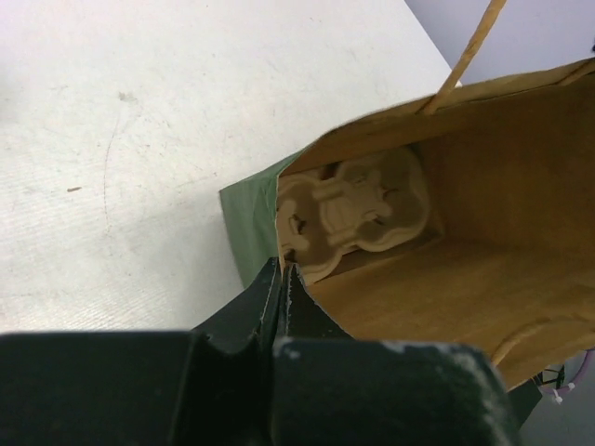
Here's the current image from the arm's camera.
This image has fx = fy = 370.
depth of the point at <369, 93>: 59.9 cm
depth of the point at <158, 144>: 41.5 cm
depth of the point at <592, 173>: 22.0 cm
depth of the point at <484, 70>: 73.7 cm
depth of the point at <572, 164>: 22.7 cm
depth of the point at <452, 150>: 30.3 cm
